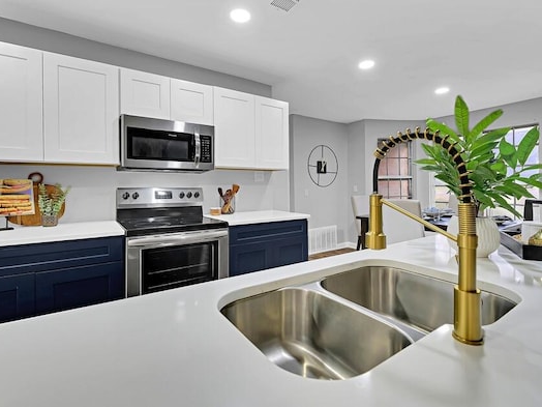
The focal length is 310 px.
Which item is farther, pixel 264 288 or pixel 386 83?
pixel 386 83

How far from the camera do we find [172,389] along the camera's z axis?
52 centimetres

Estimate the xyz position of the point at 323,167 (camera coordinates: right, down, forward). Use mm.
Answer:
(961, -667, 5652)

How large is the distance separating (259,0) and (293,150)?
3.14 meters

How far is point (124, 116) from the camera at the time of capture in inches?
96.5

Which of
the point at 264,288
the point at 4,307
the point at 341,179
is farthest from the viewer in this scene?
the point at 341,179

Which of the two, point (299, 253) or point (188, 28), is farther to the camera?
point (299, 253)

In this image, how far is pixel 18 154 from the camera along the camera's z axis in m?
2.12

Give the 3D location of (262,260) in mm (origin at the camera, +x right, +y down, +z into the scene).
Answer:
(-84, 537, 2886)

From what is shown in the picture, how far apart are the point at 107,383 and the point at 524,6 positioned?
3.23 meters

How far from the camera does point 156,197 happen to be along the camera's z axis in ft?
9.59

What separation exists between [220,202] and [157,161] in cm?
91

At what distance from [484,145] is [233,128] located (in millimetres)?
2403

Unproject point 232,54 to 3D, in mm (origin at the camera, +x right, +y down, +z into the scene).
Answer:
(-373, -1426, 2929)

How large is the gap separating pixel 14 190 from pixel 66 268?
77cm

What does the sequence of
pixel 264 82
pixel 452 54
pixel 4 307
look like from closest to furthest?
pixel 4 307 < pixel 452 54 < pixel 264 82

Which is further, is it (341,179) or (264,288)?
(341,179)

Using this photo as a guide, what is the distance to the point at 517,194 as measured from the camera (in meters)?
1.11

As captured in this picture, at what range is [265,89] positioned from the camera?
3713mm

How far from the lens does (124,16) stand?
7.47 feet

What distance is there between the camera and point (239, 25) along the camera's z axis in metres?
2.43

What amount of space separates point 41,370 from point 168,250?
1783 millimetres

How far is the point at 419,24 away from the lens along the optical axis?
8.09ft
